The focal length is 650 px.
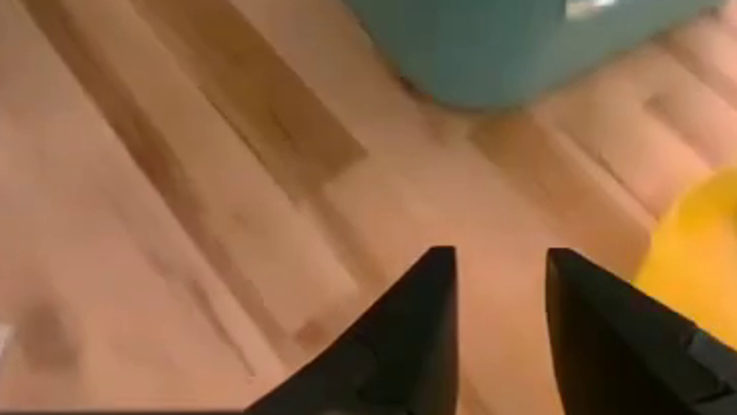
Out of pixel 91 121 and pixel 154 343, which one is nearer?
pixel 154 343

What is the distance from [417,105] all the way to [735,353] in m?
0.288

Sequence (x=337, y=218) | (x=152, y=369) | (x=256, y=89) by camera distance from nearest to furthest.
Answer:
(x=152, y=369) → (x=337, y=218) → (x=256, y=89)

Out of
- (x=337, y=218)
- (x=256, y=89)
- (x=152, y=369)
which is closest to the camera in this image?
(x=152, y=369)

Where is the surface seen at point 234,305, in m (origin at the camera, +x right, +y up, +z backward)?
(-0.056, -0.041, -0.290)

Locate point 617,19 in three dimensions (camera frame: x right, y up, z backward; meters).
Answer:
(0.121, 0.092, -0.300)

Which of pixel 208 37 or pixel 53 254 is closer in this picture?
pixel 53 254

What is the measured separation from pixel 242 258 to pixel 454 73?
129mm

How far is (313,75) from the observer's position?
13.80 inches

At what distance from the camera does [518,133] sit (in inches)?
13.22

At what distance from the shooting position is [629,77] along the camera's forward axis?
0.357 m

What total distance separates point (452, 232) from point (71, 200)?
17.4cm

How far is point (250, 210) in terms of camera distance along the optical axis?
0.312 m

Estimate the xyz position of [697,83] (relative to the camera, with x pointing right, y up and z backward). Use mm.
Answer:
(192, 72, -357)

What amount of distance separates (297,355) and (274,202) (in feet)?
0.241

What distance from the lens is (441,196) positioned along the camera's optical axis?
317 millimetres

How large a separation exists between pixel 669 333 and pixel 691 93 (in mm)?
330

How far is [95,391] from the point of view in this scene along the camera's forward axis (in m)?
0.274

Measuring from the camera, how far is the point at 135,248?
0.303 m

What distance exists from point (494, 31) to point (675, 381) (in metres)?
0.224

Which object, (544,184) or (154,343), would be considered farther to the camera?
(544,184)

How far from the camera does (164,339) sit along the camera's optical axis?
0.931 feet

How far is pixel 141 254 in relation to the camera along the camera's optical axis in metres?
0.302
